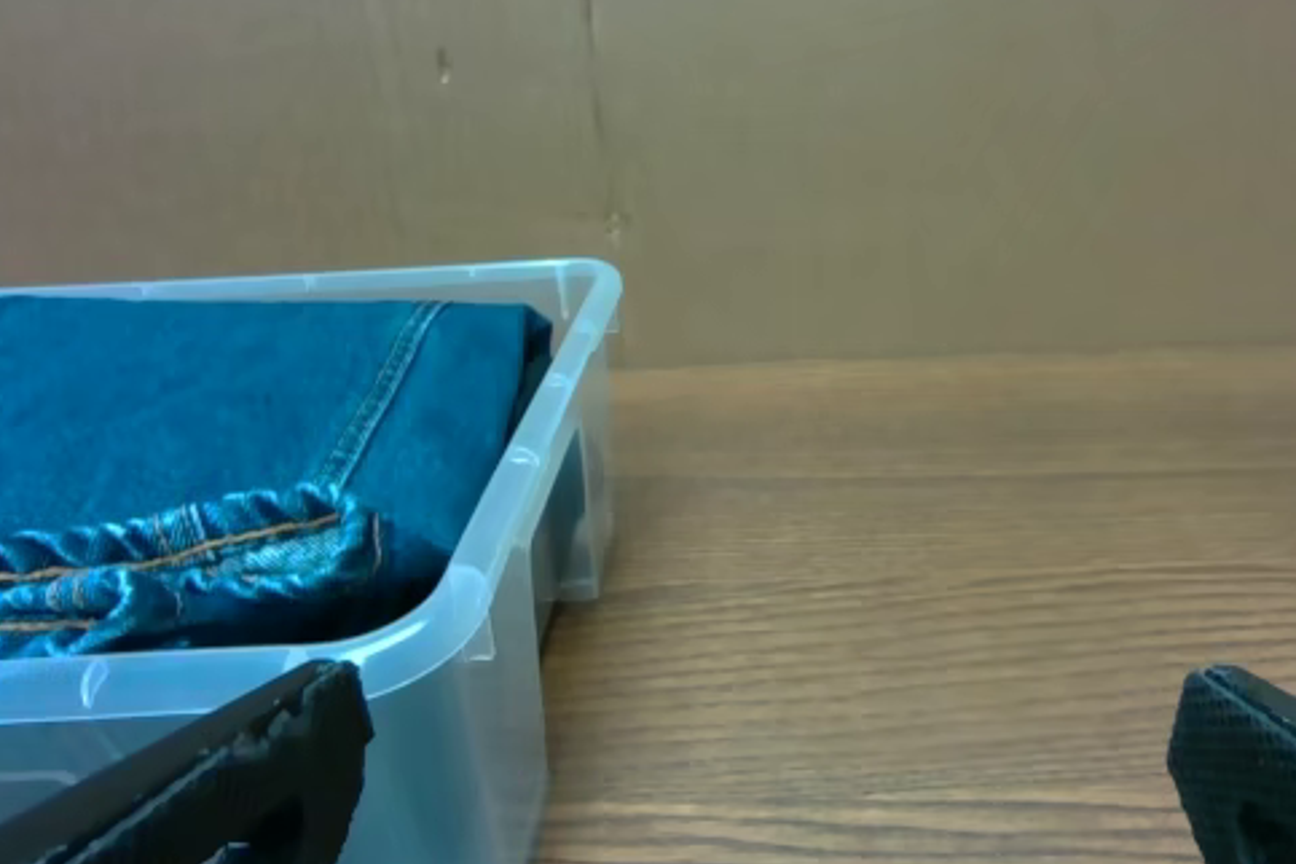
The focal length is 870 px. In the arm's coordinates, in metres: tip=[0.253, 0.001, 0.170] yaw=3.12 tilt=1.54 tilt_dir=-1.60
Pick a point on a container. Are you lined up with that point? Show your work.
Container: pixel (28, 720)
Spot straight below the gripper: below the picture
Gap right in the picture: about -0.154 m
Gap up in the picture: about 0.059 m
Picture right, in the arm's axes = (cos(yaw), sin(yaw)) = (cos(3.12), sin(3.12)) = (-1.000, 0.022)
Picture up, in the arm's axes = (-sin(yaw), cos(yaw)) = (-0.022, -1.000)
Move = gap right * picture right + gap up * picture up = -0.154 * (-1.000, 0.022) + 0.059 * (-0.022, -1.000) = (0.153, -0.062) m
Target = tip + move = (0.253, 0.001) + (0.153, -0.062) = (0.406, -0.061) m
Distance to move = sqrt(0.153^2 + (-0.062)^2) = 0.165 m
Lined up (within 0.02 m)? 0.165 >= 0.02, so no
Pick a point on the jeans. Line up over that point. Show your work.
Jeans: pixel (205, 465)
Spot straight below the gripper: below the picture
Gap right in the picture: about -0.193 m
Gap up in the picture: about 0.180 m
Picture right, in the arm's axes = (cos(yaw), sin(yaw)) = (cos(3.12), sin(3.12)) = (-1.000, 0.022)
Picture up, in the arm's axes = (-sin(yaw), cos(yaw)) = (-0.022, -1.000)
Move = gap right * picture right + gap up * picture up = -0.193 * (-1.000, 0.022) + 0.180 * (-0.022, -1.000) = (0.189, -0.184) m
Target = tip + move = (0.253, 0.001) + (0.189, -0.184) = (0.442, -0.183) m
Distance to move = sqrt(0.189^2 + (-0.184)^2) = 0.264 m
Lined up to begin with (within 0.02 m)? 0.264 >= 0.02, so no
